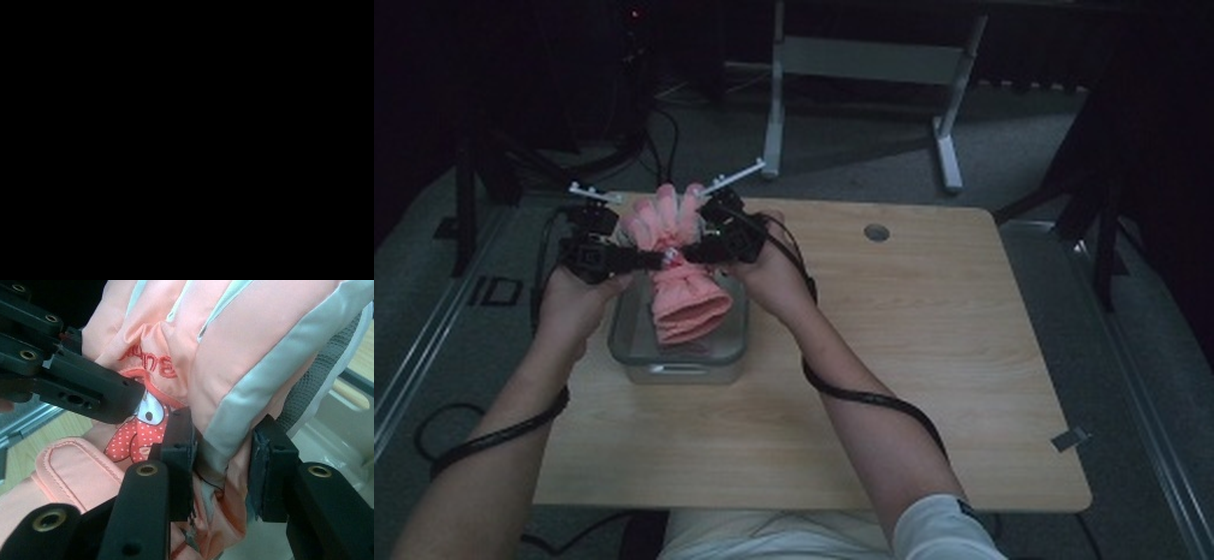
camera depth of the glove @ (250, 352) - 0.072m
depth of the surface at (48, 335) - 0.119m
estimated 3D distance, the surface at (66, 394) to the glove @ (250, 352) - 0.073m
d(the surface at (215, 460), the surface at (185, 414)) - 0.019m
